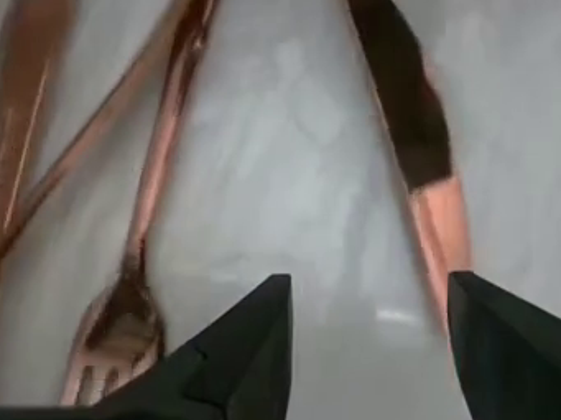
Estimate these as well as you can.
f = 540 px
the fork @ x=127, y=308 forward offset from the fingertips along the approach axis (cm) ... 2.2
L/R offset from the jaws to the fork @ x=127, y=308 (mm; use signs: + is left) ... 59
